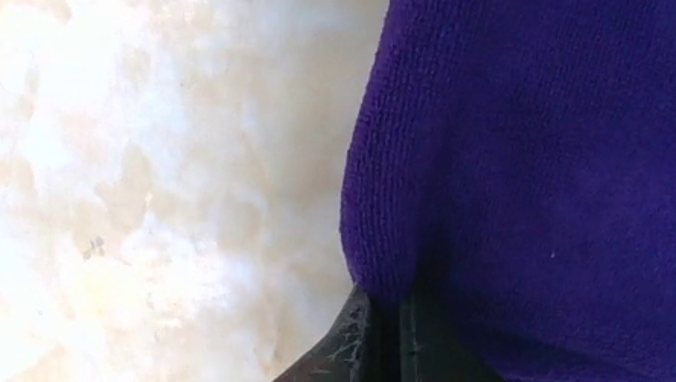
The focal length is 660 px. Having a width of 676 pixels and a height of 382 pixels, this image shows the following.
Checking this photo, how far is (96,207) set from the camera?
145mm

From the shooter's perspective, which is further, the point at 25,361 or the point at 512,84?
the point at 25,361

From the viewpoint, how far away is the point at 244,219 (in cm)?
14.7

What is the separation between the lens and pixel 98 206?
145mm

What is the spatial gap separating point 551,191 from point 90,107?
97 mm

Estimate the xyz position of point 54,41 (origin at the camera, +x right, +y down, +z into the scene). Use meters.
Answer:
(-0.055, -0.029, 0.136)

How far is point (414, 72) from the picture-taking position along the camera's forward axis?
12.8 centimetres

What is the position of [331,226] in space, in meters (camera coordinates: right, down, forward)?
(-0.001, 0.008, 0.147)

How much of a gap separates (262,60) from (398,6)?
1.17 inches

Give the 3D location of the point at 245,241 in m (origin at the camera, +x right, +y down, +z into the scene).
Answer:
(-0.020, 0.011, 0.148)

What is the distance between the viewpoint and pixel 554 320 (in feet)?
0.467

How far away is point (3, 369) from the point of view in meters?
0.155

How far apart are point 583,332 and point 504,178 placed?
1.61 inches

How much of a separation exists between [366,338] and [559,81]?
6.6 centimetres

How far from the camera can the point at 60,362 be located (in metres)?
0.155

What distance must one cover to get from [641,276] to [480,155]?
0.048 meters

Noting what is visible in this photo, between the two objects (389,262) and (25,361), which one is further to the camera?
(25,361)

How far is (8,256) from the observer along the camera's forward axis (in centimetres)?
14.8

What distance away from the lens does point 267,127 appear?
14.1 cm

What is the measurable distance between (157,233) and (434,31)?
73 millimetres
